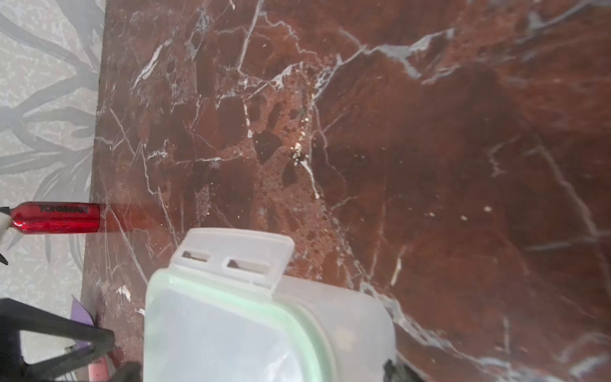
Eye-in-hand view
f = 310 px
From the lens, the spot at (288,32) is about 9 in away.
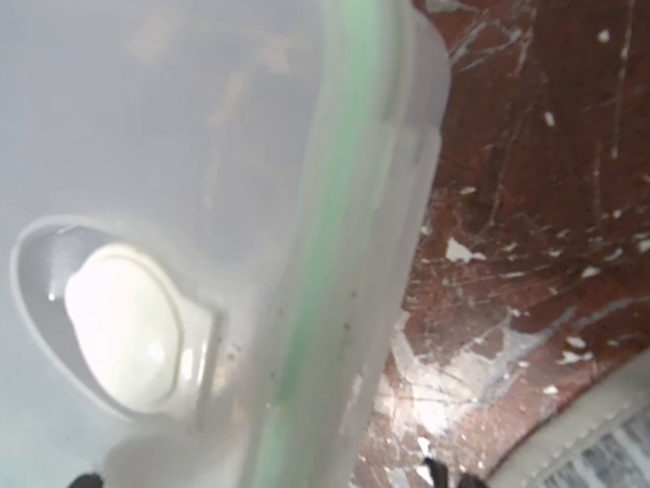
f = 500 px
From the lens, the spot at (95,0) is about 3 in away.
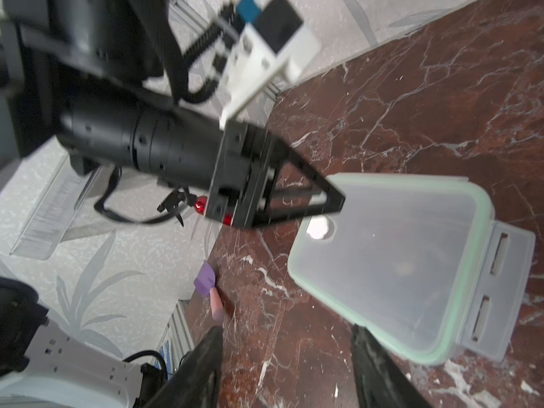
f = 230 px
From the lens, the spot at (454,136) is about 11 in away.
